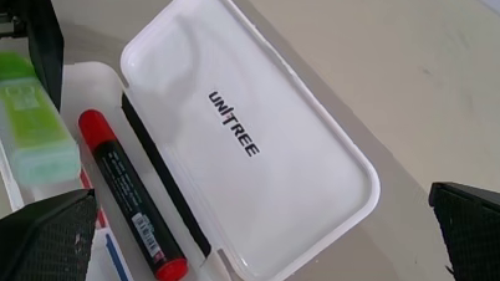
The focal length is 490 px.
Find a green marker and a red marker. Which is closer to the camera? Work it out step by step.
Green marker: pixel (41, 151), depth ≈ 22.3 cm
Red marker: pixel (163, 254), depth ≈ 25.0 cm
Comparison: 22.3 < 25.0
Closer: green marker
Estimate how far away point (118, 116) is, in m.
0.334
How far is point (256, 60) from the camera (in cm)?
30.0
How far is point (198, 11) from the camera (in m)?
0.332
